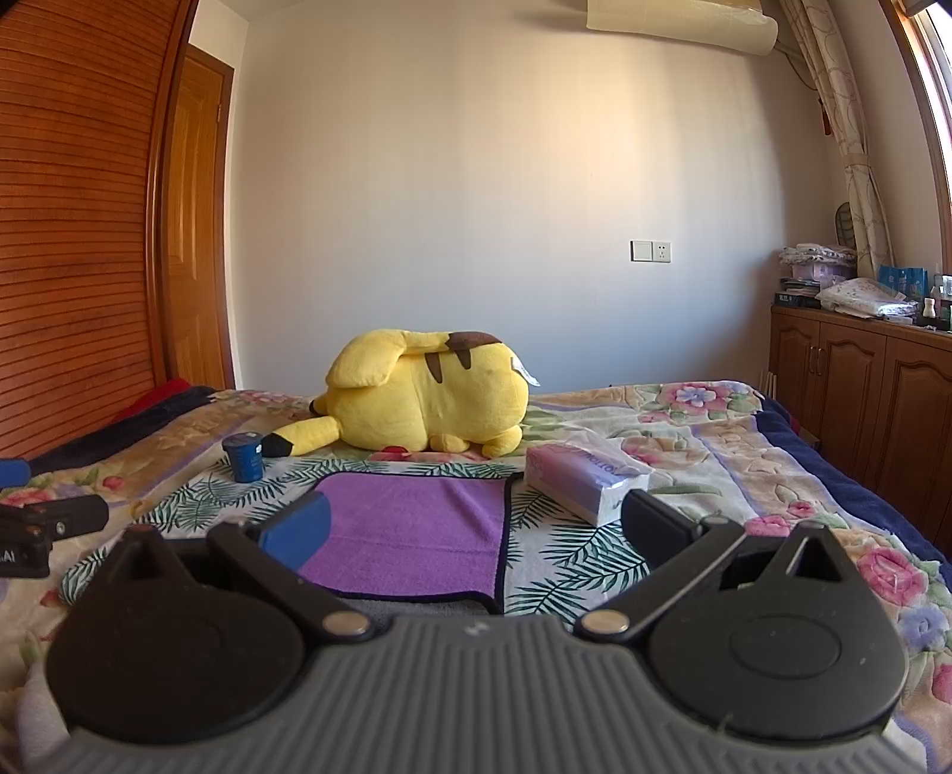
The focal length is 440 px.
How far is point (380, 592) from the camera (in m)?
0.376
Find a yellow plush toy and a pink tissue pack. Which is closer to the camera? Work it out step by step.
Yellow plush toy: at (398, 388), depth ≈ 77.7 cm
Pink tissue pack: at (586, 474), depth ≈ 50.2 cm
Depths: 50.2 < 77.7
Answer: pink tissue pack
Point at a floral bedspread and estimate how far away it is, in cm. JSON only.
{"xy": [705, 450], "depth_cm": 72.5}
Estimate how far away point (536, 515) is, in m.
0.524
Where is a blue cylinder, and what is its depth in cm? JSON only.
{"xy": [243, 447], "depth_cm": 59.2}
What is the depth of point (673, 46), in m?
1.352
